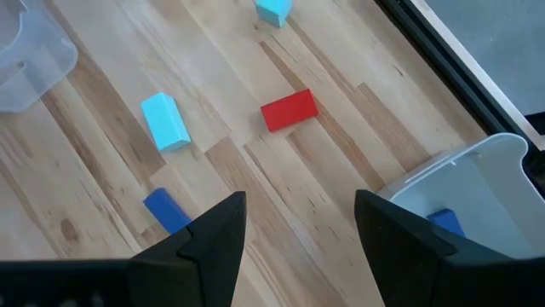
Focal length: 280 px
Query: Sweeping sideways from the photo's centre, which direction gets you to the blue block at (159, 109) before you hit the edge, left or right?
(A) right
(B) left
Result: (B) left
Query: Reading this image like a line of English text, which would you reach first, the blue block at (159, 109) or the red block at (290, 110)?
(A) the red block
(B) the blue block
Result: (B) the blue block
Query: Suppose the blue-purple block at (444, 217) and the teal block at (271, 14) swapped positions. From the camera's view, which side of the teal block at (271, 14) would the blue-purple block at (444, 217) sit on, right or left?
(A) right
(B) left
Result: (B) left
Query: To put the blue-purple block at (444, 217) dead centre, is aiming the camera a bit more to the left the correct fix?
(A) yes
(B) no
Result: (B) no
